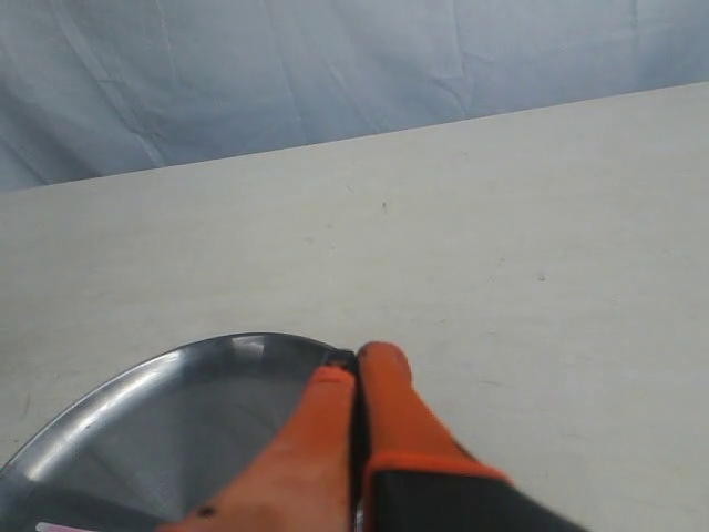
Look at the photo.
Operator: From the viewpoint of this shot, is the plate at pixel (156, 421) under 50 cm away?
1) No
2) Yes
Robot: 2)
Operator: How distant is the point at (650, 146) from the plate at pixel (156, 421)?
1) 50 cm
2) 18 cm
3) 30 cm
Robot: 1)
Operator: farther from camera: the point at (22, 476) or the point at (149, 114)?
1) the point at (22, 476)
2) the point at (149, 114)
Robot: 2)
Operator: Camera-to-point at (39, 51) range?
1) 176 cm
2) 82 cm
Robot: 2)
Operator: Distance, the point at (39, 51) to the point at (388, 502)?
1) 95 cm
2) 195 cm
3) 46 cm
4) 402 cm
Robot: 1)
